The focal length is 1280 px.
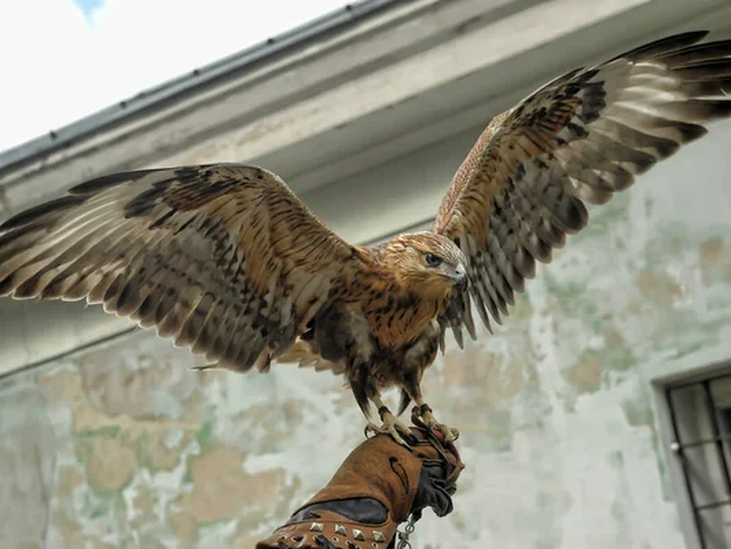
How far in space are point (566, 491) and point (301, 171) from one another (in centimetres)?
222

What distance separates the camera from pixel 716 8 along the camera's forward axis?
5843 millimetres

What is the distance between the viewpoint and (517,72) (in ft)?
20.0

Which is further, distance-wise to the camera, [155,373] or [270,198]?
[155,373]

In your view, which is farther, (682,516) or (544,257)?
(682,516)

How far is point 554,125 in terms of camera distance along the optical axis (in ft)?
13.5

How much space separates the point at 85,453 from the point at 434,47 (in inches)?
110

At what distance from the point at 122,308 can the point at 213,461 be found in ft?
9.49

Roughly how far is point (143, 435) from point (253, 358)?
10.2 ft

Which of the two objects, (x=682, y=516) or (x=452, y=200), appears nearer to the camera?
(x=452, y=200)

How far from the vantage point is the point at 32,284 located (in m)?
3.60

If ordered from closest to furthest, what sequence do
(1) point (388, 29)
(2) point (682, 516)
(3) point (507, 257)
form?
(3) point (507, 257)
(2) point (682, 516)
(1) point (388, 29)

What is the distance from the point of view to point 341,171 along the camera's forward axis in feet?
21.5

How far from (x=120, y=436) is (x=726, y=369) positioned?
3111mm

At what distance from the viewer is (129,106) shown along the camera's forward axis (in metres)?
6.70

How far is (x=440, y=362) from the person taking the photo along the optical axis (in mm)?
5927

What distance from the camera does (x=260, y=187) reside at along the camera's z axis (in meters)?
3.48

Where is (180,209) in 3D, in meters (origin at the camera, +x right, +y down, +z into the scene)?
(-0.52, -0.18, 3.58)

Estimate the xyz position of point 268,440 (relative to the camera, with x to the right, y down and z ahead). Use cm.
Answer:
(-47, 81, 626)

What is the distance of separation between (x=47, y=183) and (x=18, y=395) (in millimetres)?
1204

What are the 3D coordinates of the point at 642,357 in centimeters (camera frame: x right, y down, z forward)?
(118, 35, 546)

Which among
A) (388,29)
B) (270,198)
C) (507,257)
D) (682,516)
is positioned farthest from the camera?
(388,29)

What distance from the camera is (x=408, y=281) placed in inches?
133
